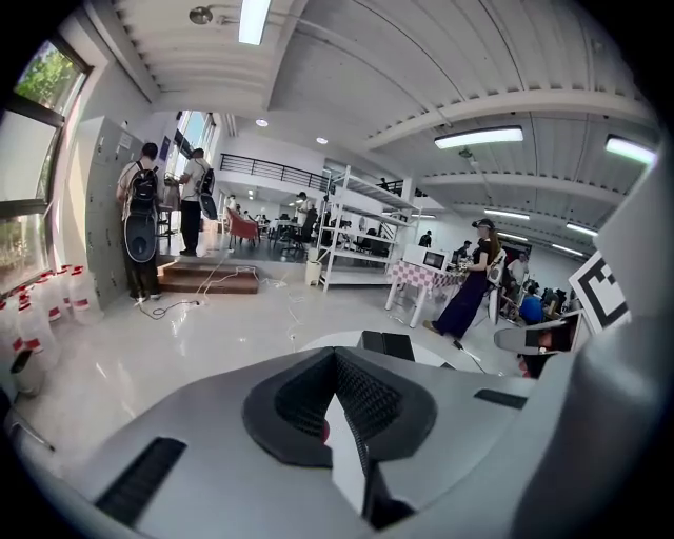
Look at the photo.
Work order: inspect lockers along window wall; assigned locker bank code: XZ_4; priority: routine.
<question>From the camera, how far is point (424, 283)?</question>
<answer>Maybe 1.73 m.</answer>
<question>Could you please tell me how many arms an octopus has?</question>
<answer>An octopus has eight arms.</answer>
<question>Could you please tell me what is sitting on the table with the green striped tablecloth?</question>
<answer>The tablecloth is pink and white checked; a white microwave-like appliance is on it.</answer>
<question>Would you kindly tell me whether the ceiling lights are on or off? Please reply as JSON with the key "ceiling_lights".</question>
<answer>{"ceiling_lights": "on"}</answer>
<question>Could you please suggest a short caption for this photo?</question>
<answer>Gripper's view of a busy indoor workspace</answer>
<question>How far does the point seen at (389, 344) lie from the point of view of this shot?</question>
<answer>Somewhere near 0.33 m.</answer>
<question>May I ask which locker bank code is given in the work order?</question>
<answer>The locker bank code given in the work order is XZ_4.</answer>
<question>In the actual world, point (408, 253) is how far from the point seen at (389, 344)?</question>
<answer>That's roughly 1.95 m.</answer>
